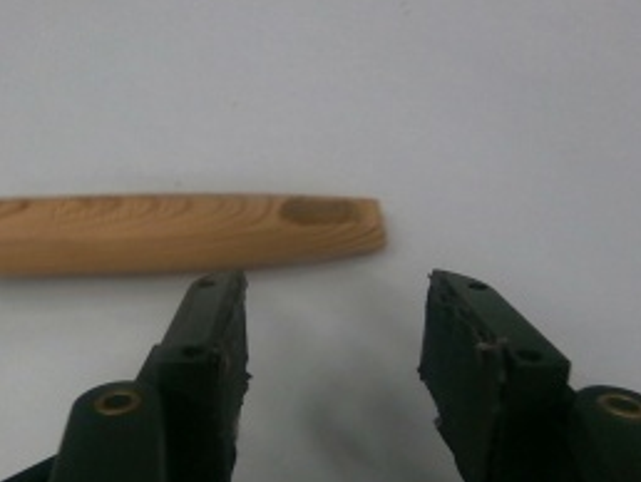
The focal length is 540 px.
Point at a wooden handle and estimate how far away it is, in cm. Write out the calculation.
Position in the image: (207, 232)
Opposite edges: (148, 194), (149, 271)
Apparent size = √((149 − 148)² + (271 − 194)²) = 77 px
Physical size ≈ 2.0 cm
Distance = focal length × physical size ÷ apparent size = 540 × 2.0 ÷ 77 = 14.0 cm
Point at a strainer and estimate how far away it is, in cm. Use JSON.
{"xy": [130, 234], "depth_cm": 13.7}
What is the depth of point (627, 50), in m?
0.19
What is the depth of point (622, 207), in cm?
16.0
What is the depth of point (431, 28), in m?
0.20
